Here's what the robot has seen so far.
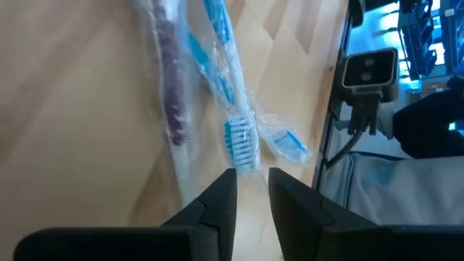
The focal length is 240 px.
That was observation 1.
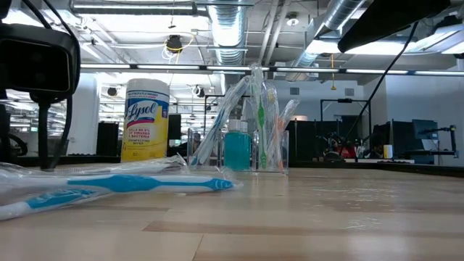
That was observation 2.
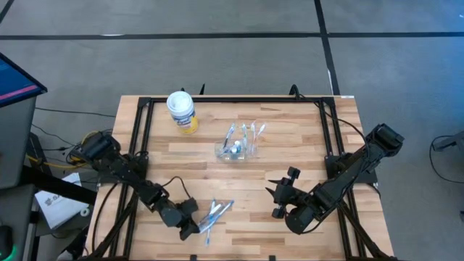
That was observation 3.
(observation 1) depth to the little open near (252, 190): 147 mm
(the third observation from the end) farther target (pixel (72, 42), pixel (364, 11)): Pixel (364, 11)
